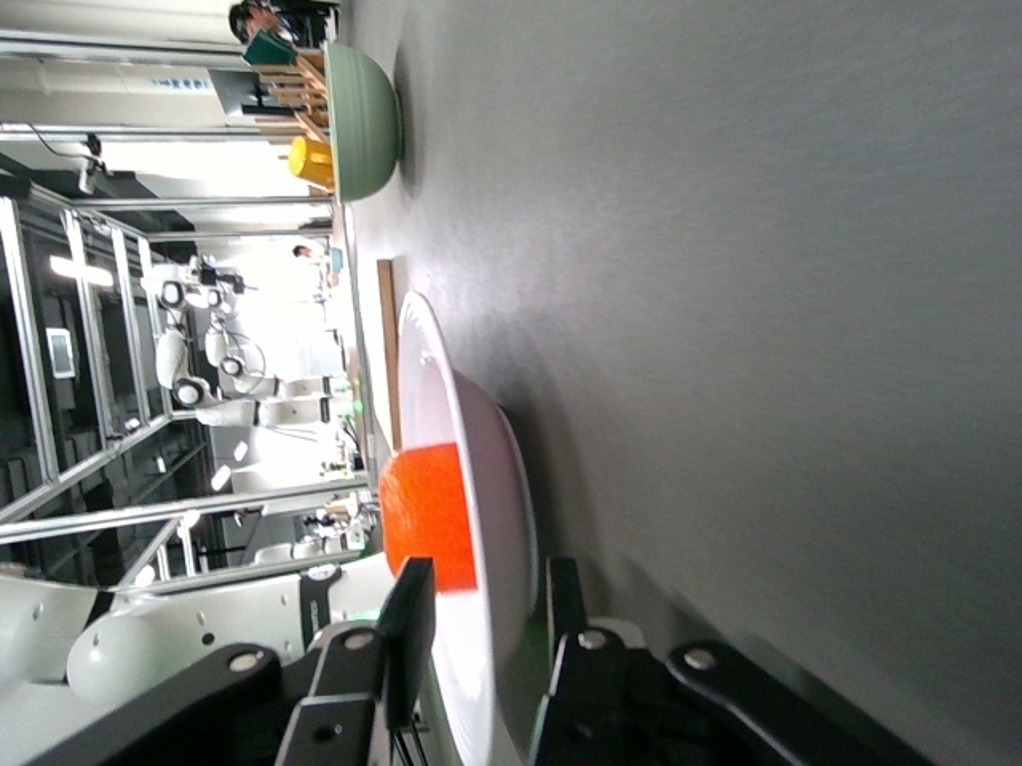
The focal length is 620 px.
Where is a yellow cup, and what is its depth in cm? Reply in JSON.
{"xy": [310, 160], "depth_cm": 96.1}
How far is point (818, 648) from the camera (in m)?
0.11
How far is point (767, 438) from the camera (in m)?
0.11
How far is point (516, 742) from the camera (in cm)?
32.9
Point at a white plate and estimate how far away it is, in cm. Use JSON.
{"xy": [502, 511], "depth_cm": 22.0}
